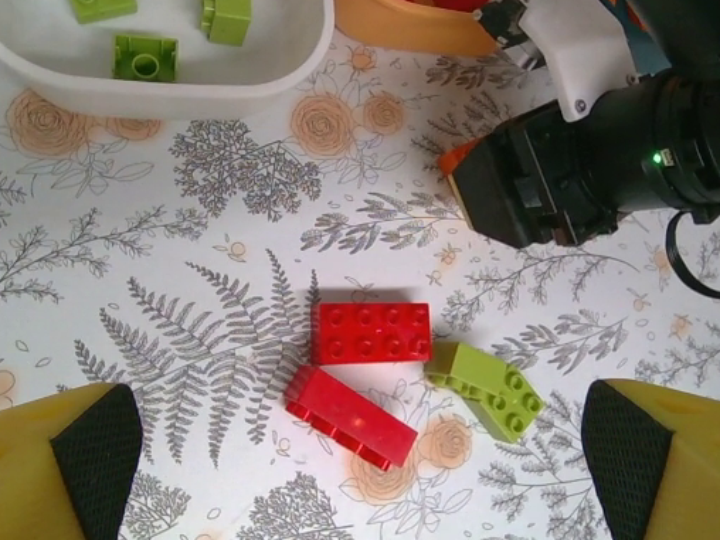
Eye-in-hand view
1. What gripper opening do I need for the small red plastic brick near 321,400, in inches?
About 1 in.
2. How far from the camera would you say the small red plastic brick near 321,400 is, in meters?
About 0.26 m.
